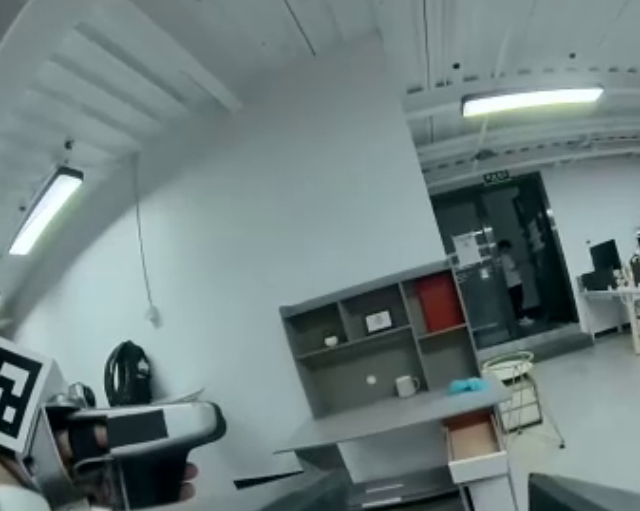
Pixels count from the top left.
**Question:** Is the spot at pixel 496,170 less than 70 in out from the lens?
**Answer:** Nope.

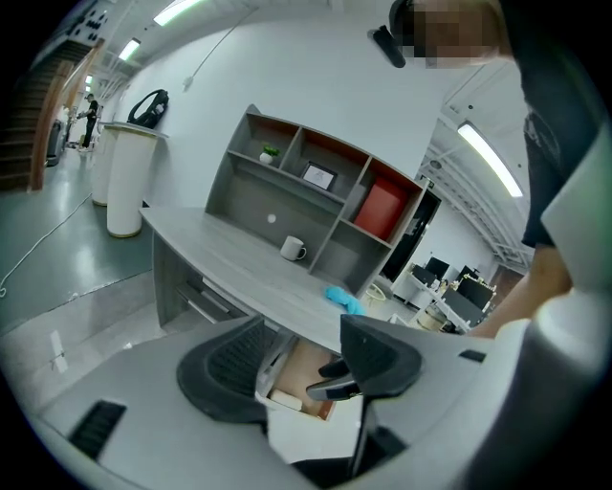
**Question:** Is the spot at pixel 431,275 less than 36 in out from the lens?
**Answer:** Nope.

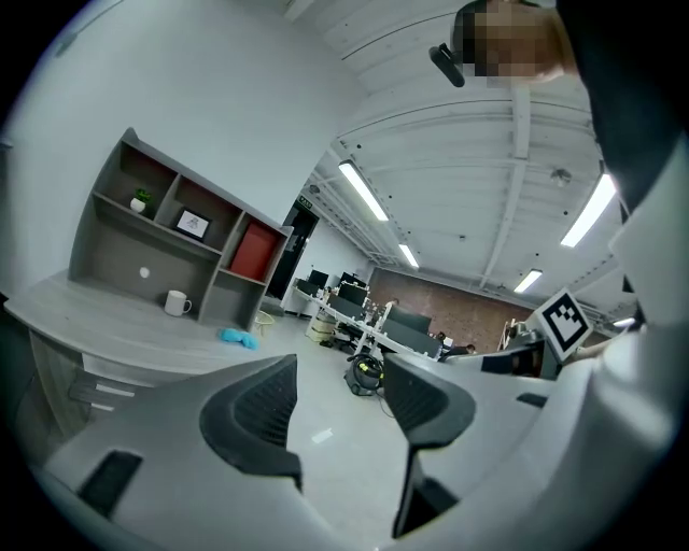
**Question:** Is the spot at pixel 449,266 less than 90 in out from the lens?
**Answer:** Nope.

